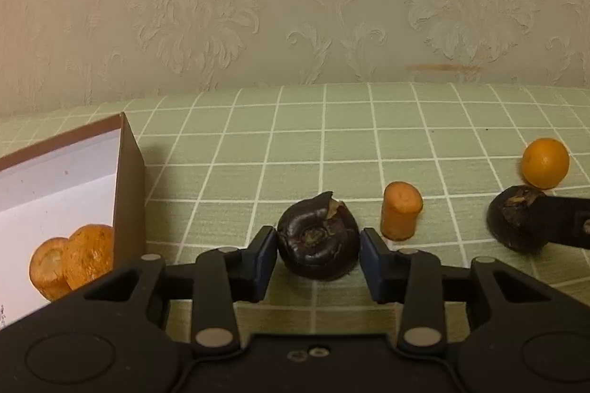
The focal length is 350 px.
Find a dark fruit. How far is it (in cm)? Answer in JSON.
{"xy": [318, 234], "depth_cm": 14.2}
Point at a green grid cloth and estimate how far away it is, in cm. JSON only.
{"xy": [229, 159], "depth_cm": 23.3}
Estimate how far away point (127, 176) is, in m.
0.174
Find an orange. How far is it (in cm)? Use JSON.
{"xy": [545, 163], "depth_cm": 17.8}
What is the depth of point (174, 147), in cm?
24.7
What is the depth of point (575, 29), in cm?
27.8
